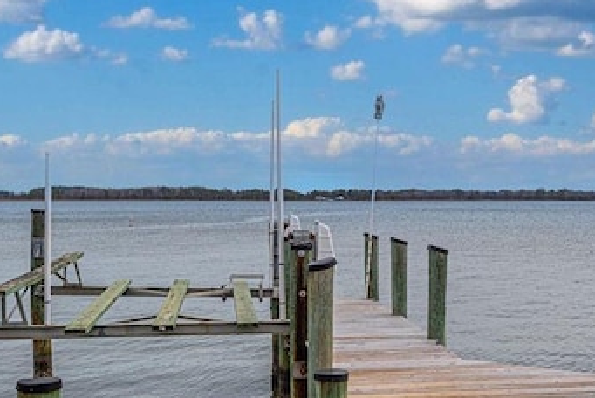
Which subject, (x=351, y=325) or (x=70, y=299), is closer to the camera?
(x=351, y=325)

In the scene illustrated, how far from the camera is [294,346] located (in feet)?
27.9

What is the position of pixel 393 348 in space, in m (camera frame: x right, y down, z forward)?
(1.17, 1.82, 10.81)

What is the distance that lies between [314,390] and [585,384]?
8.71 ft

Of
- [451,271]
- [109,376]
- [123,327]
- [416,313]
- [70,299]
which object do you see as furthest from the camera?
[451,271]

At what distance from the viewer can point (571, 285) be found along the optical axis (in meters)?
29.6

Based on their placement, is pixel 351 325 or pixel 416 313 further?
pixel 416 313

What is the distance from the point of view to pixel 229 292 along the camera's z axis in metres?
13.5

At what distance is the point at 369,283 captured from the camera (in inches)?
674

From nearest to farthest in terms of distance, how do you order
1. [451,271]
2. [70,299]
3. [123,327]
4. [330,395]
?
[330,395] < [123,327] < [70,299] < [451,271]

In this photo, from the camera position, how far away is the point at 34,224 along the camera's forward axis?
16.0 meters

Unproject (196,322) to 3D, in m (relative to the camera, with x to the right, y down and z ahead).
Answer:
(-1.02, 1.25, 9.18)

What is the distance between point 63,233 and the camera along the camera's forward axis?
7104 cm

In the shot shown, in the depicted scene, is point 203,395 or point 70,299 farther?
point 70,299

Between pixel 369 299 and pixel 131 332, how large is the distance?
8.49 m

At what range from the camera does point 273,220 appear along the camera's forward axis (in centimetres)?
1375

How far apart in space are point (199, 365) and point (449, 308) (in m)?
9.75

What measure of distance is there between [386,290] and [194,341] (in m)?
10.1

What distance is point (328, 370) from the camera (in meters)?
7.51

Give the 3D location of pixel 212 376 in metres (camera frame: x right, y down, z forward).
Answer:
(-1.53, 3.21, 16.32)

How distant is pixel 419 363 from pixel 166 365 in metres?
8.56

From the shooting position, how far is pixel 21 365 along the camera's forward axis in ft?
57.3

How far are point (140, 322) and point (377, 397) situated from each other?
8.27 feet
